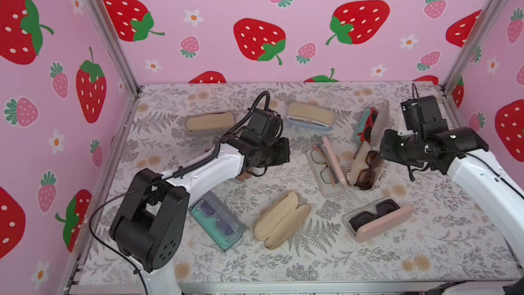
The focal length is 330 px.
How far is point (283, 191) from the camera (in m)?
0.968
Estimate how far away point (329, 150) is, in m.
0.979
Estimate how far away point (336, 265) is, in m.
0.837
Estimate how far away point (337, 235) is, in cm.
88.7
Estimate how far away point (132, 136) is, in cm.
110.3
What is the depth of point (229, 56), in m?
1.177
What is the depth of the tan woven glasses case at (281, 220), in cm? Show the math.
True size ≈ 9.4 cm
Endpoints: (268, 207), (294, 233)
Size in pixels = √((294 − 268)² + (233 − 207)²) = 37 px
Depth = focal length × true size ÷ size in pixels = 330 × 9.4 ÷ 37 = 83.8 cm
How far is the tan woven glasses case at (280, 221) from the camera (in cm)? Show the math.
True size ≈ 14.4 cm
Endpoints: (261, 240), (299, 202)
Size in pixels = √((299 − 261)² + (240 − 202)²) = 54 px
Depth = focal length × true size ÷ size in pixels = 330 × 14.4 ÷ 54 = 88.0 cm
